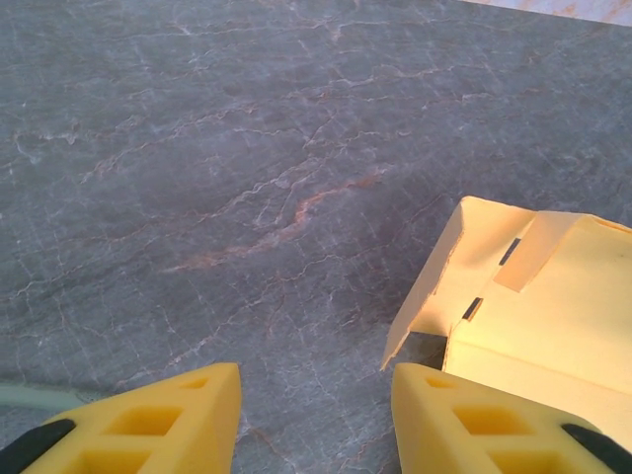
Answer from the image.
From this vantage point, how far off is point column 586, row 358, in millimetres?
In camera coordinates, point column 586, row 358 has a depth of 247 mm.
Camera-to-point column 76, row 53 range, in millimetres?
From the viewpoint of this photo, point column 76, row 53 is 289 mm away.
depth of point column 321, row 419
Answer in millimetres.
Point column 321, row 419 lies at roughly 222 mm from the camera.
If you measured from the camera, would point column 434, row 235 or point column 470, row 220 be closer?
For point column 434, row 235 versus point column 470, row 220, closer to the camera is point column 470, row 220.
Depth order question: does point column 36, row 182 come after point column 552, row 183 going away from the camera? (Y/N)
N
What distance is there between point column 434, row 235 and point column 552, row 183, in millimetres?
Point column 434, row 235 and point column 552, row 183 are 147 mm apart.
